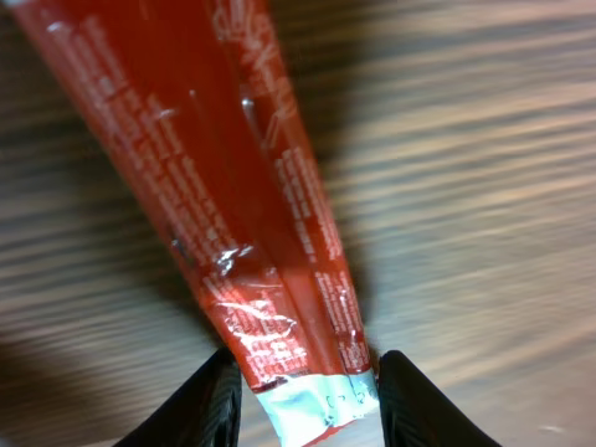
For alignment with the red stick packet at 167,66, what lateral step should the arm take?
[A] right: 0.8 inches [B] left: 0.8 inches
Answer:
B
